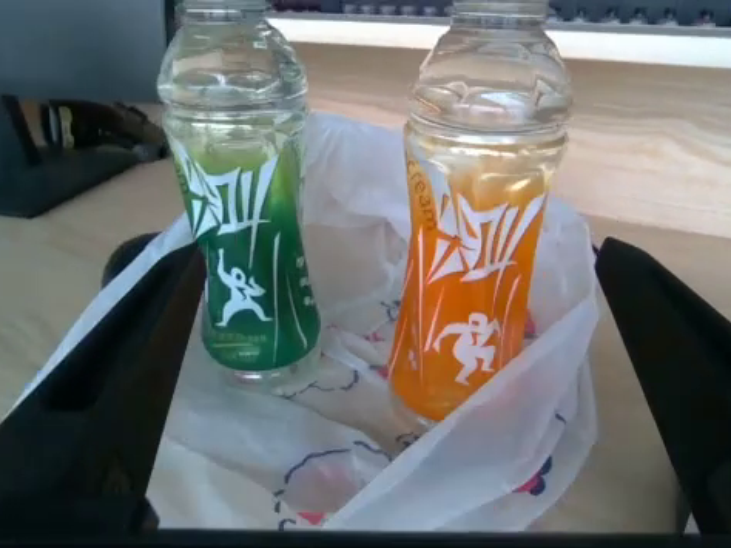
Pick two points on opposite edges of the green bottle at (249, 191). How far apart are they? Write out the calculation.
Actual size: about 5.6 cm
Opposite edges: (182, 196), (298, 188)
Apparent size = sqrt((298 - 182)^2 + (196 - 188)^2) = 116 px
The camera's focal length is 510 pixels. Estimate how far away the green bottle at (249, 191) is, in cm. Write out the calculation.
Depth = focal length * actual size / apparent size = 510 * 5.6 / 116 = 24.6 cm
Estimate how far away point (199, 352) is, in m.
0.317
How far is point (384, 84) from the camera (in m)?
0.602
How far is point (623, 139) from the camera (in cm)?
52.2
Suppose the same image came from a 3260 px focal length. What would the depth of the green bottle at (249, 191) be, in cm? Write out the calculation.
Depth = focal length * actual size / apparent size = 3260 * 5.6 / 116 = 157.4 cm
